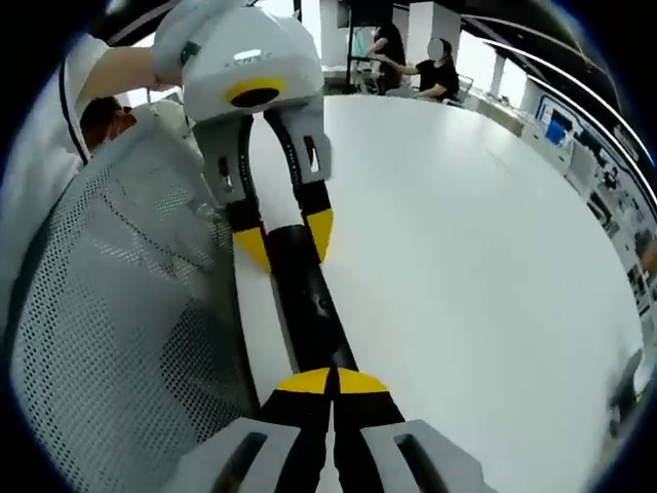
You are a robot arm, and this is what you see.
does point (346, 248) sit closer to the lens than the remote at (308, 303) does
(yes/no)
No
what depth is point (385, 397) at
Around 0.072 m
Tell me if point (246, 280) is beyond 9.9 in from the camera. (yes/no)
No
